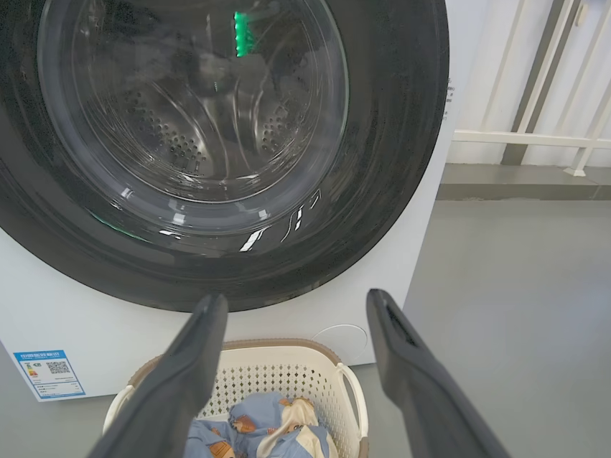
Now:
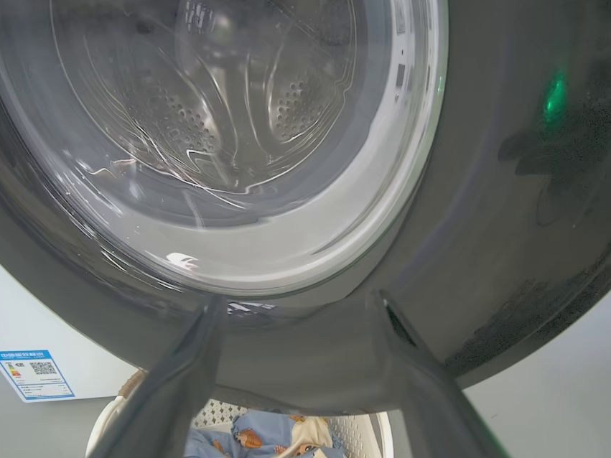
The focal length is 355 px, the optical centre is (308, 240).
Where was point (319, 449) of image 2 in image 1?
[305, 426]
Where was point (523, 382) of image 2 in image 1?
[494, 371]
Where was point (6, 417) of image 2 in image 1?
[21, 416]
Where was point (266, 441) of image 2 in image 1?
[259, 425]
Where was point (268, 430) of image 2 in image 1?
[260, 415]
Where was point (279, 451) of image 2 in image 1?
[271, 432]
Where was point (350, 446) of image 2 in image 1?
[334, 427]
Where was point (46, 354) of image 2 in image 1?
[61, 354]
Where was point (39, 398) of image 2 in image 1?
[53, 396]
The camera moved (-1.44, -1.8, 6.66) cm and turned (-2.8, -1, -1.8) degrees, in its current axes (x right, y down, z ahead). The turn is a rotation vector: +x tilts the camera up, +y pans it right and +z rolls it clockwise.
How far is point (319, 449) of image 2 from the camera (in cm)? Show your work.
Same point in image 1: (305, 426)
Lens distortion: small
With the camera's turn undone = (305, 426) rotated by (2.8, 1, 1.8) degrees = (306, 404)
Disparity in y = 404 - 449 = -45 px
Pixels from centre = 404 - 240 = 164 px
Depth = (focal length * move down - pixels from centre * move ahead) / disparity = (355 * (-1.8) - 164 * 6.66) / (-45) = (-639 - 1092.24) / (-45) = -1731.24 / (-45) = 38.5 cm
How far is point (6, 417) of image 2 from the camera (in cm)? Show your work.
Same point in image 1: (21, 416)
Lens distortion: too large to triangulate
Estimated depth: about 47.4 cm
